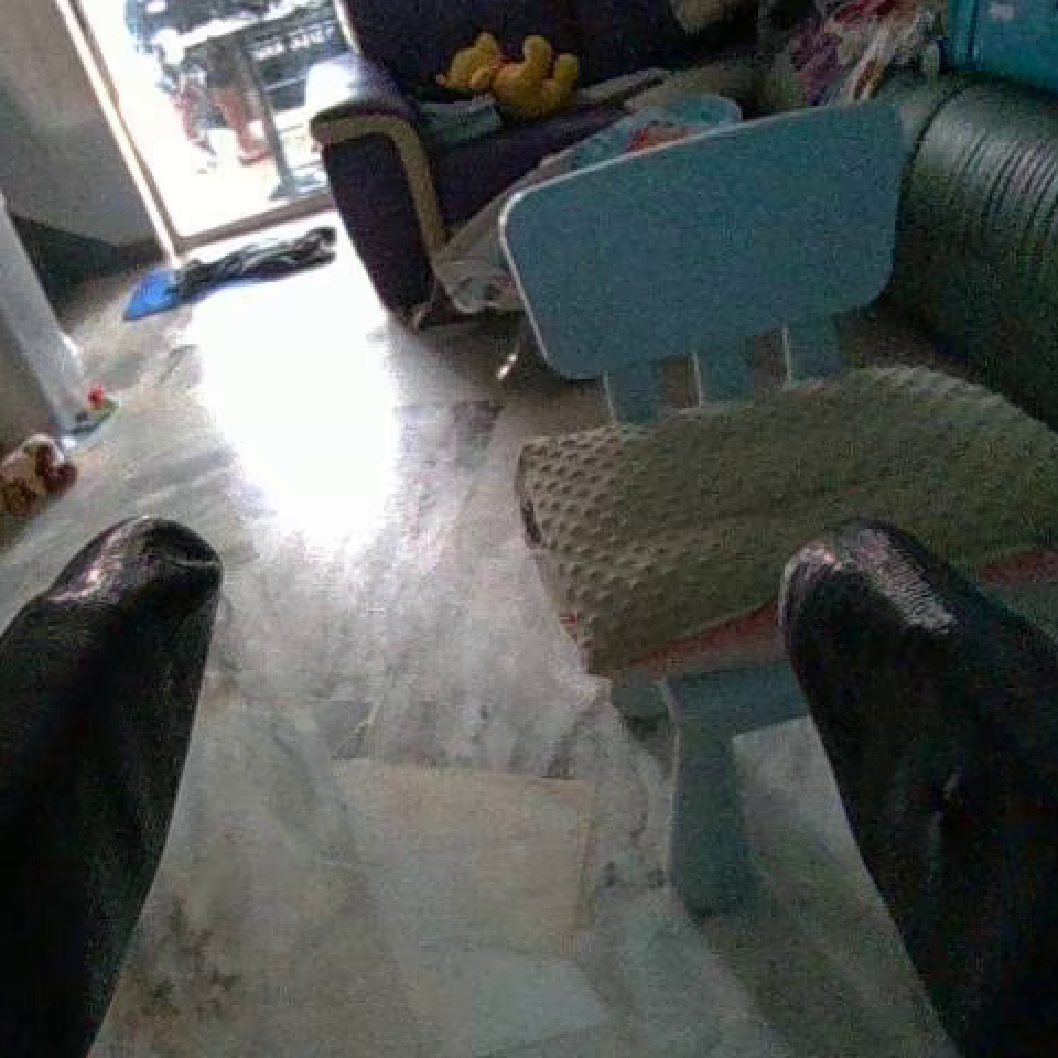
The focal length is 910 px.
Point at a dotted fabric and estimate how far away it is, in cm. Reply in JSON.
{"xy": [664, 527], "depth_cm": 74.1}
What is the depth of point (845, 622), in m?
0.088
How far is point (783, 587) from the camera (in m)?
0.104
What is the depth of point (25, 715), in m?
0.065
